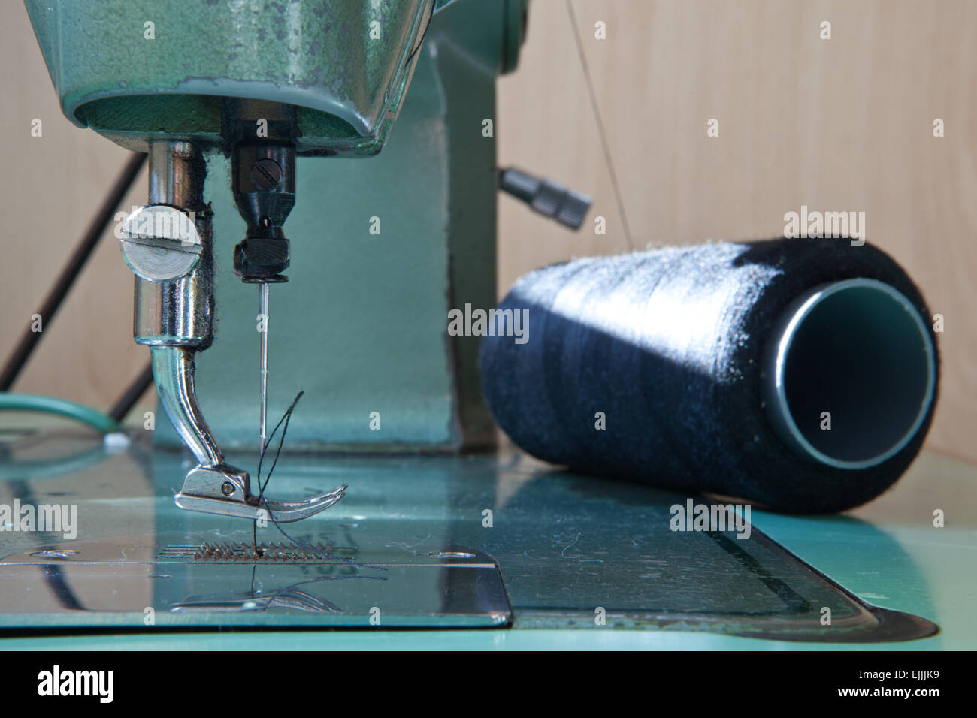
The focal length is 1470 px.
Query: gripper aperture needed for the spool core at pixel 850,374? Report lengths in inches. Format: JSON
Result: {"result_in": 1.3}
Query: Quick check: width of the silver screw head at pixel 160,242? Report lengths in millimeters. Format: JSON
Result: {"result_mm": 10}
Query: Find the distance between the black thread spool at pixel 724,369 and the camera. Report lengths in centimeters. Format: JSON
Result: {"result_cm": 24.7}
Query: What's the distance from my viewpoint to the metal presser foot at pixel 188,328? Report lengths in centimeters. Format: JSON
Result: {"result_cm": 18.9}
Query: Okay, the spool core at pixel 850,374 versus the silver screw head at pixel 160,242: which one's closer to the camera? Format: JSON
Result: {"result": "silver screw head"}
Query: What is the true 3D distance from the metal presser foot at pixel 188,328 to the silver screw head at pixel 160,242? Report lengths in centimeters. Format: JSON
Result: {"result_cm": 1.2}
